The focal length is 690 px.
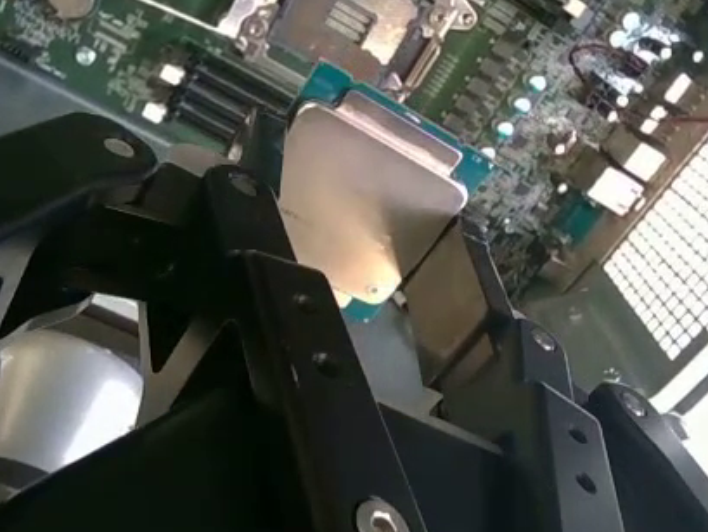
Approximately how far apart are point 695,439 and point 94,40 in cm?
30.2

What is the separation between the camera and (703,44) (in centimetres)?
31.8

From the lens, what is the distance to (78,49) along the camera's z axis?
31.0cm

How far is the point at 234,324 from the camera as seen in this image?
3.41 inches

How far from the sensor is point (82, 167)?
0.310ft

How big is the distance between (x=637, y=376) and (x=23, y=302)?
24.2 cm

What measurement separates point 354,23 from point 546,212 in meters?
0.142

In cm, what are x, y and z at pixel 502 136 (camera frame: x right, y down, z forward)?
(7.4, -6.5, 33.9)

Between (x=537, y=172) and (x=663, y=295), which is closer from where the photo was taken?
(x=663, y=295)

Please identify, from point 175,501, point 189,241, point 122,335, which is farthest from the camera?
point 122,335

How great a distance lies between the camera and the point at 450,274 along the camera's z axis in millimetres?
144

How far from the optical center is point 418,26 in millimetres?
311

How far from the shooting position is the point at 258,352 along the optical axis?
0.080 metres

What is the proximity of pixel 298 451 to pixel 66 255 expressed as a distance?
0.050 m

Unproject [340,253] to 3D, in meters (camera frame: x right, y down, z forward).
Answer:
(-0.003, -0.003, 0.153)

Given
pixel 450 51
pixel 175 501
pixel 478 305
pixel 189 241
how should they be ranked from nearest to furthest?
pixel 175 501
pixel 189 241
pixel 478 305
pixel 450 51

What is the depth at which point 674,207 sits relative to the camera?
1.019ft

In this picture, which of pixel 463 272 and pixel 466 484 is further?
pixel 463 272

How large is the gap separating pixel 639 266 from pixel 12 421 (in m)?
0.314

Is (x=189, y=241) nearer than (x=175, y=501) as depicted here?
No

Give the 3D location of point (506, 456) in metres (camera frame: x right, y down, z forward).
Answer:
(0.020, 0.025, 0.092)

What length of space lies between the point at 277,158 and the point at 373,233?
3.2cm

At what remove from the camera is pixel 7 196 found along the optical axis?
0.083 meters
